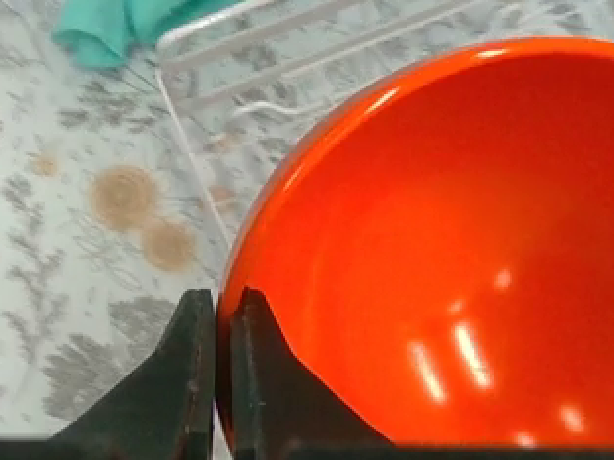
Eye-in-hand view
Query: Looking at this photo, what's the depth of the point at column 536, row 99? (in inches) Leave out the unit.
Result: 6.4
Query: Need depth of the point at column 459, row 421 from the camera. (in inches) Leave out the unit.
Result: 7.6
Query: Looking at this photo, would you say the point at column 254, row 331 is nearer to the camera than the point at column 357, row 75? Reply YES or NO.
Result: YES
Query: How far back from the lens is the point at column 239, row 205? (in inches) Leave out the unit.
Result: 17.7
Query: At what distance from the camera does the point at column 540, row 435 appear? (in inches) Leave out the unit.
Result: 7.5
